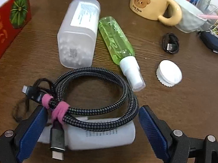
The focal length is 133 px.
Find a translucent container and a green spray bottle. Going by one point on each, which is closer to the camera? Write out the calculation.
Translucent container: at (79, 33), depth: about 11.9 cm
Green spray bottle: at (118, 43), depth: about 17.3 cm
Compare the depths: 11.9 < 17.3
Answer: translucent container
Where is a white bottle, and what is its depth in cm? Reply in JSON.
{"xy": [95, 135], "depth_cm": 10.2}
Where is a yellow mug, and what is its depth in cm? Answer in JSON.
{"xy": [152, 4], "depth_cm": 24.9}
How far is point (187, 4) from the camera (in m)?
0.281
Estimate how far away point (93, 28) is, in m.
0.129
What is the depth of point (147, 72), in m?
0.183
